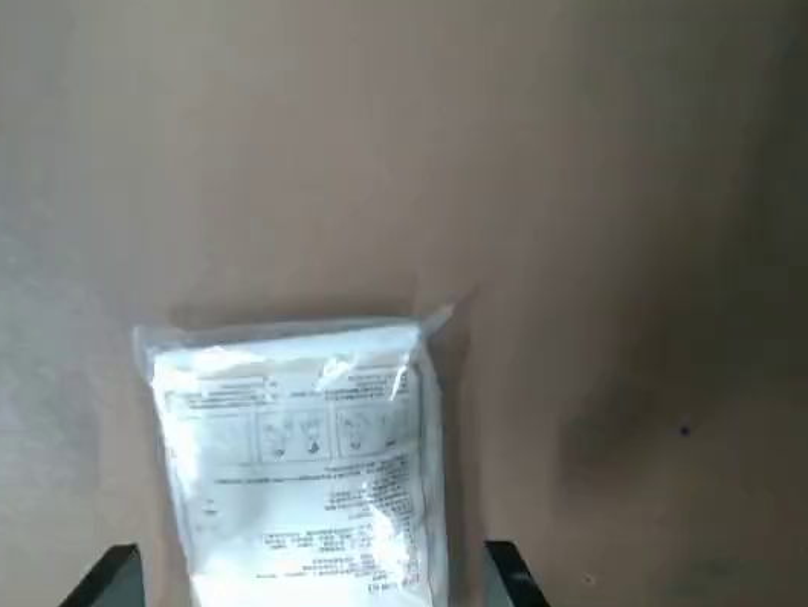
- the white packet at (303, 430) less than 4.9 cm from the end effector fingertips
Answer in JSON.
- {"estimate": true}
